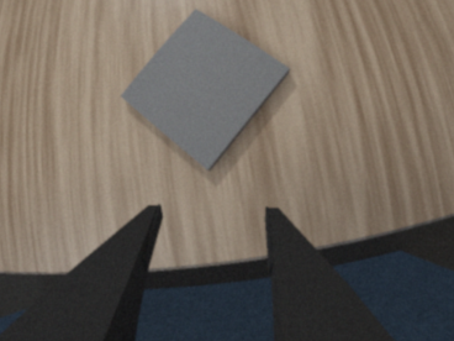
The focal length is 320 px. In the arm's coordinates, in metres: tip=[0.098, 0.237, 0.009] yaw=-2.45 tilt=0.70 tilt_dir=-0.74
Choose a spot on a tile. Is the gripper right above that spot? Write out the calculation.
Tile: at (205, 87)
Spot straight below the gripper: (236, 208)
Gap right in the picture ≈ -0.017 m
Gap up in the picture ≈ 0.065 m
Picture right, in the arm's axes = (cos(yaw), sin(yaw)) = (cos(-2.45), sin(-2.45)) = (-0.770, -0.638)
Picture up, in the arm's axes = (-sin(yaw), cos(yaw)) = (0.638, -0.770)
Move = gap right × picture right + gap up × picture up = -0.017 × (-0.770, -0.638) + 0.065 × (0.638, -0.770) = (0.055, -0.039) m
New position = tip + move = (0.098, 0.237) + (0.055, -0.039) = (0.153, 0.198) m
Length of the move = √(0.055² + (-0.039)²) = 0.067 m
Lined up (within 0.02 m)? 0.067 ≥ 0.02, so no
